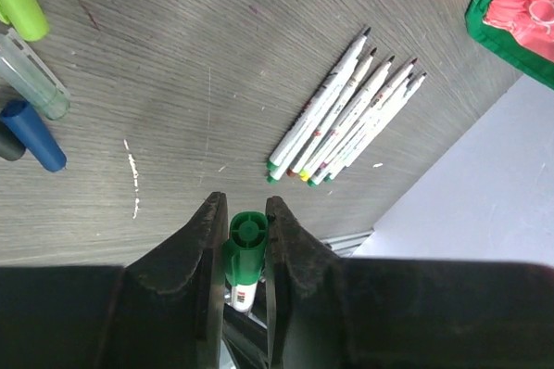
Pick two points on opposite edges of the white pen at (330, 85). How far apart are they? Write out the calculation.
Physical size: about 12.8 cm
Edge pixels: (268, 168), (367, 37)
Size in pixels = sqrt((367 - 268)^2 + (168 - 37)^2) = 164 px
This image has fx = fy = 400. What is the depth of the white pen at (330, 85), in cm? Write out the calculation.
Distance = focal length * physical size / size in pixels = 400 * 12.8 / 164 = 31.2 cm
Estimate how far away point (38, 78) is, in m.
0.157
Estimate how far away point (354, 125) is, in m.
0.379
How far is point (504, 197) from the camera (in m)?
0.704
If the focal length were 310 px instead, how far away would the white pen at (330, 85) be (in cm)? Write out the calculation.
Distance = focal length * physical size / size in pixels = 310 * 12.8 / 164 = 24.2 cm
